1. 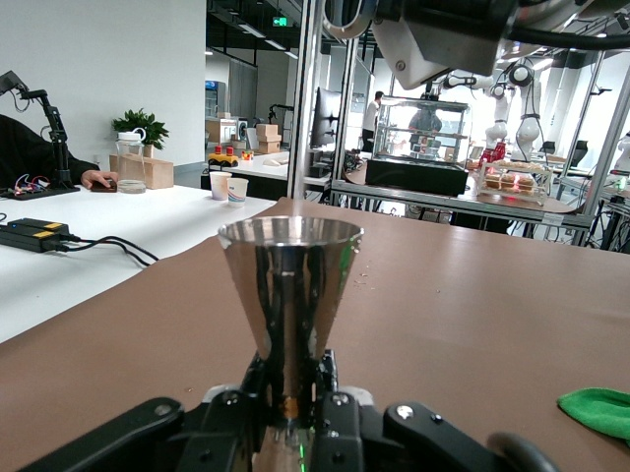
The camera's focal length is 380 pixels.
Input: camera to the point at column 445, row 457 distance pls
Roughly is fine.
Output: Roughly 9 centimeters from the viewpoint.
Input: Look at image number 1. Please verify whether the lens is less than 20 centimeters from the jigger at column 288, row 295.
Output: yes
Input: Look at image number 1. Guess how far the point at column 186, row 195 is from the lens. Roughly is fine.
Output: 133 centimeters from the camera.
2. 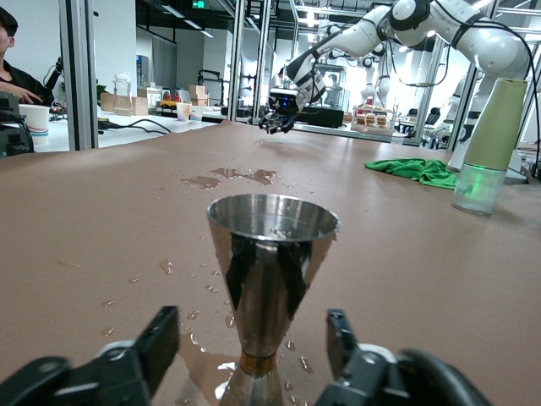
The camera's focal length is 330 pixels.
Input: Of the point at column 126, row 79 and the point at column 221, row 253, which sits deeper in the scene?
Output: Probably the point at column 126, row 79.
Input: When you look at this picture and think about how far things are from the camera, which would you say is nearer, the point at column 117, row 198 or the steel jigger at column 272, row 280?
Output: The steel jigger at column 272, row 280, I think.
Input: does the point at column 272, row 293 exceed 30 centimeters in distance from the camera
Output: no
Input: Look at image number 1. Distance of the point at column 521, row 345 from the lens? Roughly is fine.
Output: Depth: 57 centimeters.
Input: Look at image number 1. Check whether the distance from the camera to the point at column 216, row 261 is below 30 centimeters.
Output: no
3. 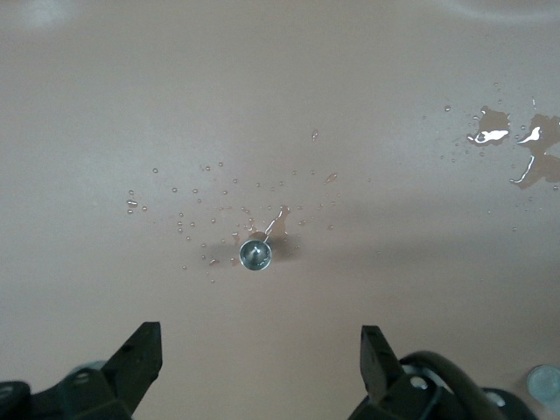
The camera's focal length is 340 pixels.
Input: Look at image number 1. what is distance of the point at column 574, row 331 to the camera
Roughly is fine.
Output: Approximately 63 centimeters.
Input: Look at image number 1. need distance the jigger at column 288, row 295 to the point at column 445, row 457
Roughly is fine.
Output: 6 centimeters or so.
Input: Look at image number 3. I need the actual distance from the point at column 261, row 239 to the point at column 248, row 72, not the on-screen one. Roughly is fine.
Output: About 30 centimeters apart.
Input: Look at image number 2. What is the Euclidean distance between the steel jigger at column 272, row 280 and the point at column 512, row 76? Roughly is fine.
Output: approx 113 centimeters
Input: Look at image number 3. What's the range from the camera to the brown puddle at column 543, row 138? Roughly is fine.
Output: Roughly 62 centimeters from the viewpoint.
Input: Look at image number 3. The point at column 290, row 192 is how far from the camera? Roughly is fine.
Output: About 62 centimeters.
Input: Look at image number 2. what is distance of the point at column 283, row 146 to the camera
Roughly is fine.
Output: Its depth is about 113 centimeters.
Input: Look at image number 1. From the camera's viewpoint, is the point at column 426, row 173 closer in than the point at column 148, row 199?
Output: no
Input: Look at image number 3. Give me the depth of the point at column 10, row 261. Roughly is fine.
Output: I'd say 61 centimeters.
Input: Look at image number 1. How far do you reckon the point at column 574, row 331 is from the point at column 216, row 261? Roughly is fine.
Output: It's about 65 centimeters.
